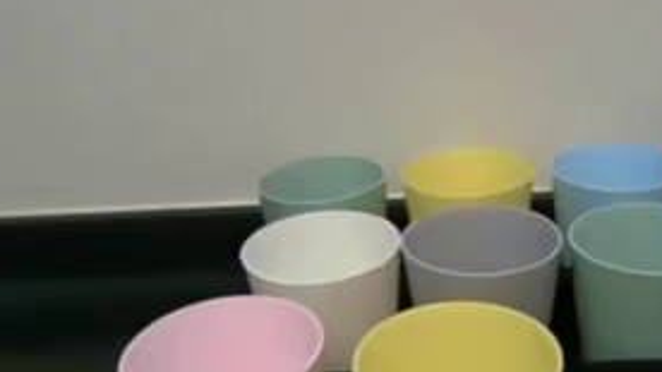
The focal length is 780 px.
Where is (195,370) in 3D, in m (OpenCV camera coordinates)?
(-0.055, 0.077, 0.329)

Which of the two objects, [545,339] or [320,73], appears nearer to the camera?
[545,339]

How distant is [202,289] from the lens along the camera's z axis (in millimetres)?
537

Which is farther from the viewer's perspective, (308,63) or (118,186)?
(118,186)

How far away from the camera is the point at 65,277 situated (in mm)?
566

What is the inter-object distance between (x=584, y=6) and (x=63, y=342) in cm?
37.6

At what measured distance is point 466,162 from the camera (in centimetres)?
47.2

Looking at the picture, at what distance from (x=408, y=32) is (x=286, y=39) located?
0.250 ft

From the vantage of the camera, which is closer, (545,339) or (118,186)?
(545,339)

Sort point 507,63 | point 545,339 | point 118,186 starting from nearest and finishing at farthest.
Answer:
point 545,339, point 507,63, point 118,186

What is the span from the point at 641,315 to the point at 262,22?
0.955 feet

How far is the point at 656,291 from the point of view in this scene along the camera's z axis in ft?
1.04

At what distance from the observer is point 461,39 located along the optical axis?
47.6 cm

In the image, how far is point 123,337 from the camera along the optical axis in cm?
49.3

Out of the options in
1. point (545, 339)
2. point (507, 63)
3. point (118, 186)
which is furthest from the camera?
point (118, 186)

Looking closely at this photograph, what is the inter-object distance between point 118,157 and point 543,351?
0.35 meters

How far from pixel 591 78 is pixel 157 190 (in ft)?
0.97

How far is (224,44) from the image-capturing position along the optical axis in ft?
1.66

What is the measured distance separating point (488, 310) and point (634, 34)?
246 millimetres

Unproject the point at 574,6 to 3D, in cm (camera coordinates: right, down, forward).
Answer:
(14.7, -10.8, 45.8)

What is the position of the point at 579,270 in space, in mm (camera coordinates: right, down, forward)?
(115, 38, 345)

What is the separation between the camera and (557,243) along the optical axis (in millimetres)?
353

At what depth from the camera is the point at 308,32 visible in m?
0.49
